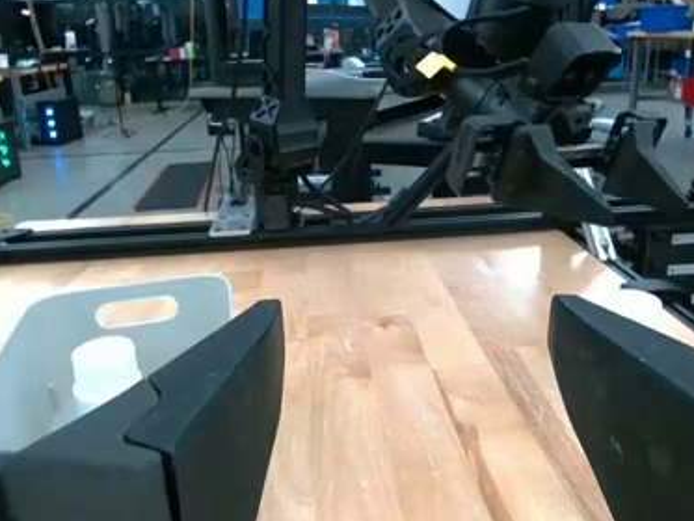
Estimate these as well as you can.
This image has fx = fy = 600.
the basket at x=19, y=373 forward separation from the jaw tips along the tool axis (cm) ... 21
the basket at x=19, y=373 lateral side vs the fingertips ... left
